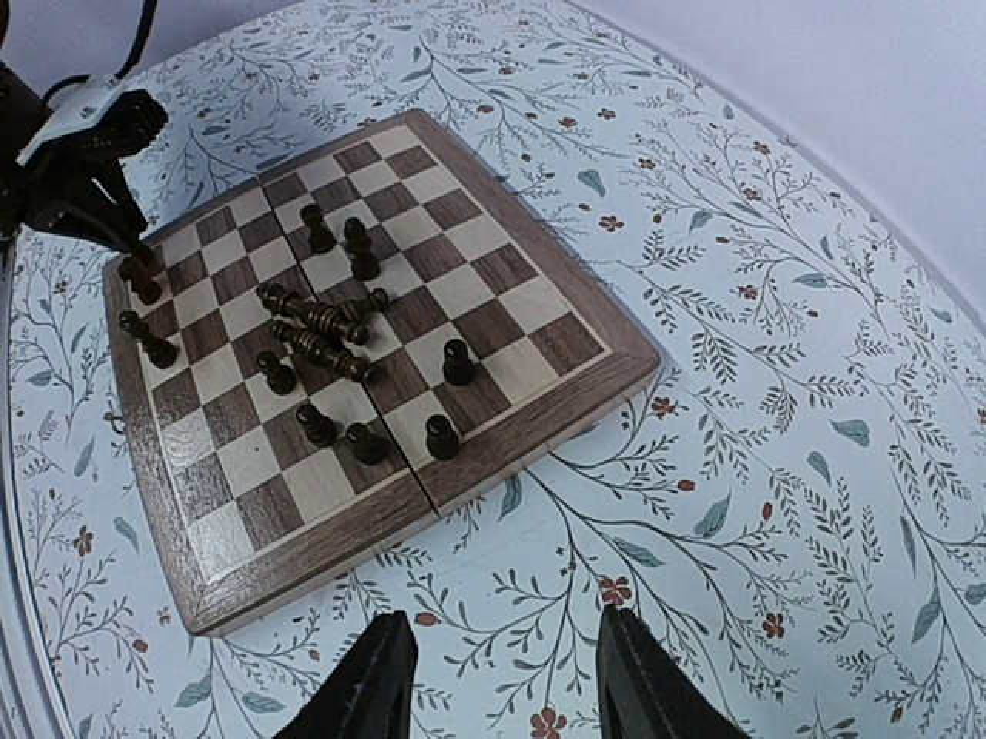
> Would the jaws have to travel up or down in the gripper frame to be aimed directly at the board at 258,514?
Down
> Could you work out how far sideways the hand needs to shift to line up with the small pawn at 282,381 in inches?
4.4 inches to the left
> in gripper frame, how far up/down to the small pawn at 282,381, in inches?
1.2 inches down
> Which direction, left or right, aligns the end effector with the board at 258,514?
Left
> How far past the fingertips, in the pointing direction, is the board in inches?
4.7 inches
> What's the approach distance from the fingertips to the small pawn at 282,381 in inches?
6.8 inches
